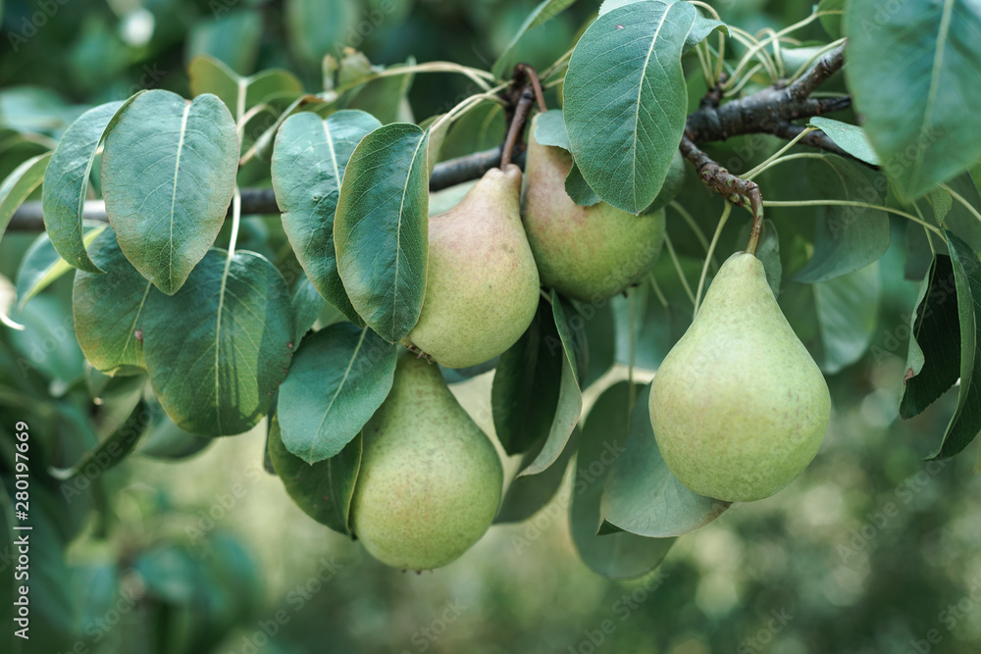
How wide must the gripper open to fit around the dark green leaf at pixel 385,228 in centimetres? 3.6 cm
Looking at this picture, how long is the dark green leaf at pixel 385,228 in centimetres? Roughly 8.2 cm at its longest.
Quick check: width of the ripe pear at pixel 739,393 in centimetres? It measures about 6.6 cm.
